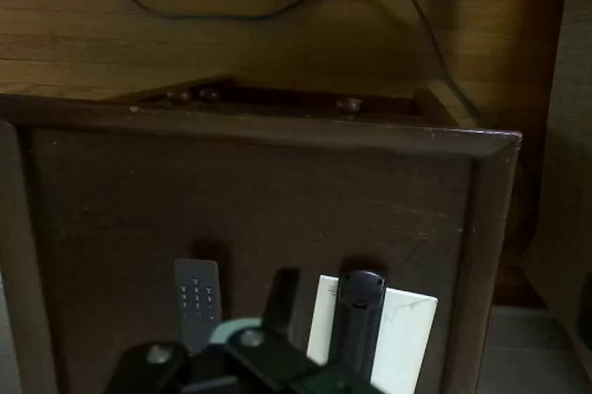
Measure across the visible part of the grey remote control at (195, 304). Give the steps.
Physical size ≈ 4.6 cm
Opposite edges: (178, 307), (220, 302)
Size in the image = √((220 - 178)² + (307 - 302)²) = 42 px
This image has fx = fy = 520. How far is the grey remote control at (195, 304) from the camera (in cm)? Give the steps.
Depth = focal length × physical size / size in the image = 520 × 4.6 / 42 = 57.0 cm
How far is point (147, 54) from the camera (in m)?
1.151
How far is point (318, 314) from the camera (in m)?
0.552
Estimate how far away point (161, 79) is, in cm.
116.8
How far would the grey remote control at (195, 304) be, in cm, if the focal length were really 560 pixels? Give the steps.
Depth = focal length × physical size / size in the image = 560 × 4.6 / 42 = 61.3 cm
